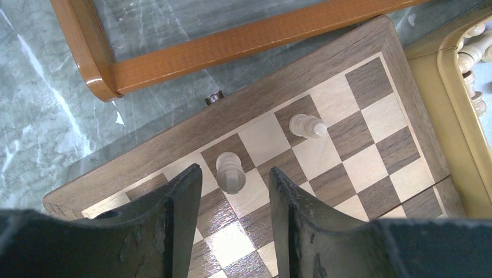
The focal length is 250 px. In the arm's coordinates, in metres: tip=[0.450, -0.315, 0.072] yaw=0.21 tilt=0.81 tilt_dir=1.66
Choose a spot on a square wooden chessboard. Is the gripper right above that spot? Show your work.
Square wooden chessboard: pixel (371, 168)
Going straight down, the gripper lands at: (235, 169)
Error right in the image ≈ 0.113 m
Error up in the image ≈ -0.008 m
Image right, in the arm's axes = (cos(yaw), sin(yaw)) = (cos(0.21), sin(0.21)) = (0.978, 0.208)
Image up, in the arm's axes = (-sin(yaw), cos(yaw)) = (-0.208, 0.978)
Move = error right × image right + error up × image up = 0.113 × (0.978, 0.208) + (-0.008) × (-0.208, 0.978) = (0.112, 0.016) m
Goal = tip + move = (0.450, -0.315) + (0.112, 0.016) = (0.562, -0.299) m
Length of the move = √(0.112² + 0.016²) = 0.113 m
Lined up (within 0.02 m)? 0.113 ≥ 0.02, so no
